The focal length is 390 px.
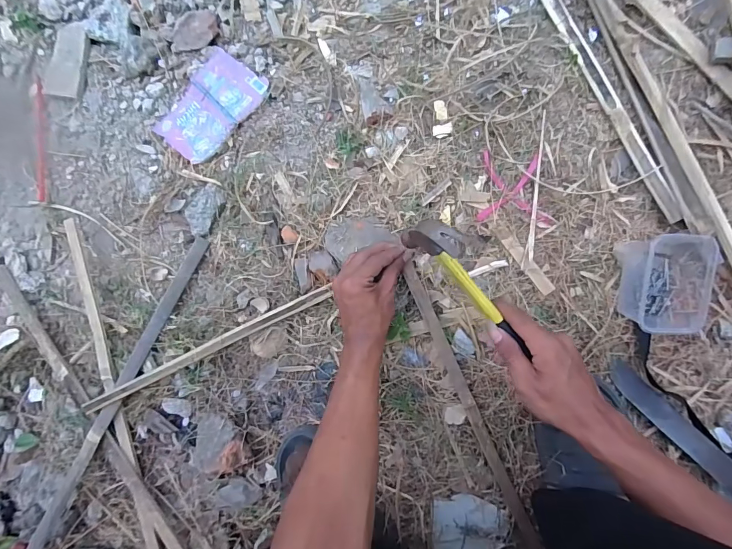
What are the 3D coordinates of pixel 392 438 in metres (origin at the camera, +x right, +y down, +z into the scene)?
(0.035, 0.217, 0.514)

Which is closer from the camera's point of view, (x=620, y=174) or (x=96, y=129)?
(x=620, y=174)

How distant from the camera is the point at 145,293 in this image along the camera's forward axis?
0.57 meters

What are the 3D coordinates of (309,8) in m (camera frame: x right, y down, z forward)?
(-0.079, -0.371, 0.541)

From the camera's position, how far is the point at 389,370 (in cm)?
51.0

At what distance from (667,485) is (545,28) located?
508mm

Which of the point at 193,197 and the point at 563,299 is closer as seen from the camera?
the point at 563,299

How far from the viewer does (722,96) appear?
451 mm

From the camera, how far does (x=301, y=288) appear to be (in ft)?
1.69

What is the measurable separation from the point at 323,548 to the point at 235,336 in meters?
0.30

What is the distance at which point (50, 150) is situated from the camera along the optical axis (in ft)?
1.92

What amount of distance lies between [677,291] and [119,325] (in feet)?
2.40

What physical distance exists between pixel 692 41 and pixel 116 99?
2.511 feet

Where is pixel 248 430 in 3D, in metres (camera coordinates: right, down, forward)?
(-0.167, 0.223, 0.554)

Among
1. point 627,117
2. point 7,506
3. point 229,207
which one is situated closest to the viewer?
point 627,117

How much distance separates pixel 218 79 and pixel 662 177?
0.58m

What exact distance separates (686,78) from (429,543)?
65.0cm

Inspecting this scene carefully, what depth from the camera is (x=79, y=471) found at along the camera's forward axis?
554 mm

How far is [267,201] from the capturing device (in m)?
0.54

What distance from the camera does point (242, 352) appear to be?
548 millimetres

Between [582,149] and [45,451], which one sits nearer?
[582,149]

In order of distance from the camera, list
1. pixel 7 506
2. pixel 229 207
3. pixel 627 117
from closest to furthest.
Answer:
pixel 627 117
pixel 229 207
pixel 7 506

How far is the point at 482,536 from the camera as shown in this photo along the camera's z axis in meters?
0.47
